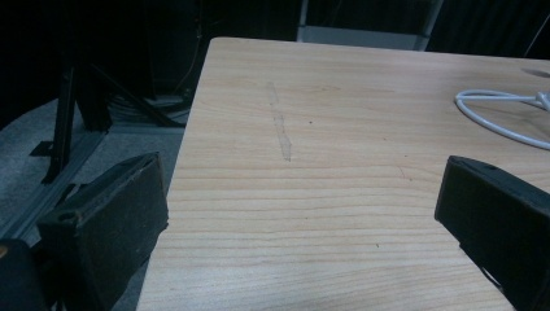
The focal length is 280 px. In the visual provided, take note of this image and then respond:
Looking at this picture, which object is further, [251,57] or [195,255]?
[251,57]

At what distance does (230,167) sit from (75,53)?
45.20 inches

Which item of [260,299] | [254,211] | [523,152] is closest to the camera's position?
[260,299]

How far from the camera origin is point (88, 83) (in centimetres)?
110.7

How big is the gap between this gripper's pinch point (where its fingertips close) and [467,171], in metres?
0.057

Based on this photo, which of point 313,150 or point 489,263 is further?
point 313,150

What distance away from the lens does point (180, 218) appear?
15.9cm

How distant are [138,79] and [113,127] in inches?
10.40

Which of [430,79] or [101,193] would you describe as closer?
[101,193]

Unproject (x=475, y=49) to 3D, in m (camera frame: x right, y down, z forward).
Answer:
(1.077, -0.570, 1.501)

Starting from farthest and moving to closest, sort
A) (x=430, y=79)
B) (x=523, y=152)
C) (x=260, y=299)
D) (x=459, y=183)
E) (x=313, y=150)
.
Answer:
1. (x=430, y=79)
2. (x=523, y=152)
3. (x=313, y=150)
4. (x=260, y=299)
5. (x=459, y=183)

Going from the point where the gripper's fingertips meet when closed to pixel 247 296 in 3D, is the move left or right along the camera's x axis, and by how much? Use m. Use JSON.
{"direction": "left", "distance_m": 0.022}

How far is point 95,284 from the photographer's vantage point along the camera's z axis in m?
0.058

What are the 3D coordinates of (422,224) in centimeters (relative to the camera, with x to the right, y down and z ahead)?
(9.1, 4.3, 17.3)

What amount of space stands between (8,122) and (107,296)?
159.7 cm

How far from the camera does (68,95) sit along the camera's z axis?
3.400ft

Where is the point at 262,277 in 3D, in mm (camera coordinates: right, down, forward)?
(-6, 59, 135)

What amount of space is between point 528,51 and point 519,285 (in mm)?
1937

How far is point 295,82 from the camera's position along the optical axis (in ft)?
1.137

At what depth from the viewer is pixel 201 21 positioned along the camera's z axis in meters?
1.367

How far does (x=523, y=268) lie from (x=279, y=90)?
0.280 meters

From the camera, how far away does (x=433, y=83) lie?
0.394m

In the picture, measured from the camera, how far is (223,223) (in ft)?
0.523

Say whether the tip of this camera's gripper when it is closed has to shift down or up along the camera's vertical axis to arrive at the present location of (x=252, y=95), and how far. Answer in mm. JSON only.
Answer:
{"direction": "up", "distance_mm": 73}

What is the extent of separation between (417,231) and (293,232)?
0.075m

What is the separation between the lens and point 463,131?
28.0 centimetres

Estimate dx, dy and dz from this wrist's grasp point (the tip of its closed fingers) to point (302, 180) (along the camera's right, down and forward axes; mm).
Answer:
(10, 10, 83)
